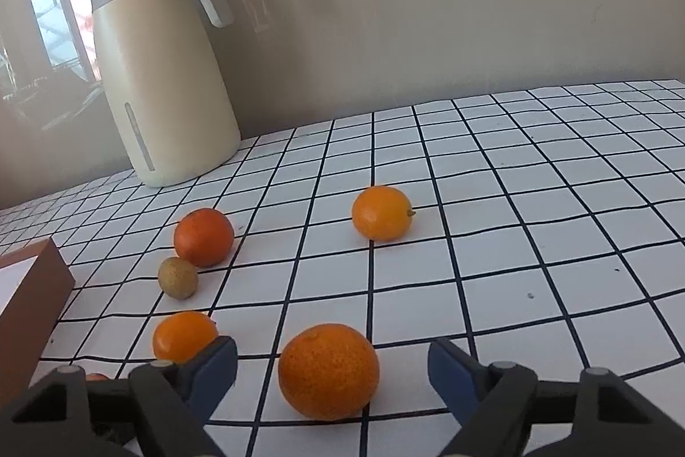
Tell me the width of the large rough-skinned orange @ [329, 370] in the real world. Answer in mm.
Roughly 39mm.
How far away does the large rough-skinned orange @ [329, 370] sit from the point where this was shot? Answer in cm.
15.1cm from the camera.
